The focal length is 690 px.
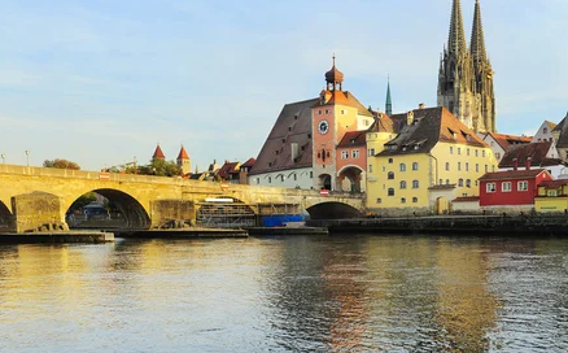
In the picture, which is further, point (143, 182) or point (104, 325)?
point (143, 182)

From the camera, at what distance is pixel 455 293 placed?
23.0m

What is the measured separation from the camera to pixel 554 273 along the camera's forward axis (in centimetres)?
2919

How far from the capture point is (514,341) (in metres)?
15.5

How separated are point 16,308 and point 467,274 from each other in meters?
17.8

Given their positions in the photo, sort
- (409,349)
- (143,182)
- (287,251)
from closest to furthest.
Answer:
(409,349) → (287,251) → (143,182)

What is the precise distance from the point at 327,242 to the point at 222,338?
134ft

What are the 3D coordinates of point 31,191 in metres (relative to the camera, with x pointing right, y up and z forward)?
(-20.38, -1.20, 55.96)

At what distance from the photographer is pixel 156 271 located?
31.6 meters

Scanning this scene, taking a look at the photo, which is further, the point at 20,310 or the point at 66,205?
the point at 66,205

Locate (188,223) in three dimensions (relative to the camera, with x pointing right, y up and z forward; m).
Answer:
(-9.31, -4.62, 67.60)

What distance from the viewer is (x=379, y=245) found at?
167 ft

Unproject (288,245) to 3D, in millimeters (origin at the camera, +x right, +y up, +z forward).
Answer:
(340, -5142, 51216)

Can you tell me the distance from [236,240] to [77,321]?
41.8m

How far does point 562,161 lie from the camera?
76.8 metres

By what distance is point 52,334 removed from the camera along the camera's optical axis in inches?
654

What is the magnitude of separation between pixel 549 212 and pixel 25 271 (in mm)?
52034

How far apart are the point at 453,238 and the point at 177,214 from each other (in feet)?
85.9

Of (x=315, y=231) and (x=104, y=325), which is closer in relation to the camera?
(x=104, y=325)

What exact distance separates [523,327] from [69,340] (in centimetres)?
1090

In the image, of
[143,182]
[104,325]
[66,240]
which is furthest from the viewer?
[143,182]

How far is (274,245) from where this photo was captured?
51.3 meters

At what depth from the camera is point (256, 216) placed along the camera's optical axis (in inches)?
3107
